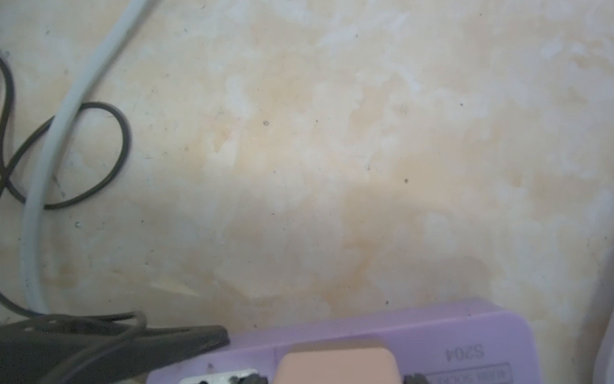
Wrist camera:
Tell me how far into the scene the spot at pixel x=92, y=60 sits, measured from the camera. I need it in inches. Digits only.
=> 7.0
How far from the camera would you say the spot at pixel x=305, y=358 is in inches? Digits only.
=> 3.9
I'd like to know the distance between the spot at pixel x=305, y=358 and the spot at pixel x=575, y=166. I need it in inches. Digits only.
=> 6.1
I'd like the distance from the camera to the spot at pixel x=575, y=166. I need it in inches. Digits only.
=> 5.4
